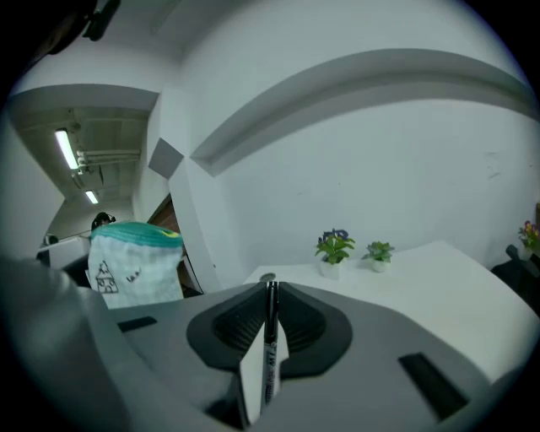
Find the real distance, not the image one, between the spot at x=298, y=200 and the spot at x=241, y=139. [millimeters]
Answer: The distance is about 490 millimeters.
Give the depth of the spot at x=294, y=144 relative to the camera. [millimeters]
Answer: The depth is 545 millimeters.
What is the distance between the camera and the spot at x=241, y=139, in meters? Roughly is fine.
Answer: About 0.67 meters.
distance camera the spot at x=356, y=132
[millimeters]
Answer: 407 millimeters, roughly.
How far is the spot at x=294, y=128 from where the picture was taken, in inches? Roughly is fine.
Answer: I'd estimate 21 inches.
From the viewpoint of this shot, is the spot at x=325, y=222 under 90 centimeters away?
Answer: yes
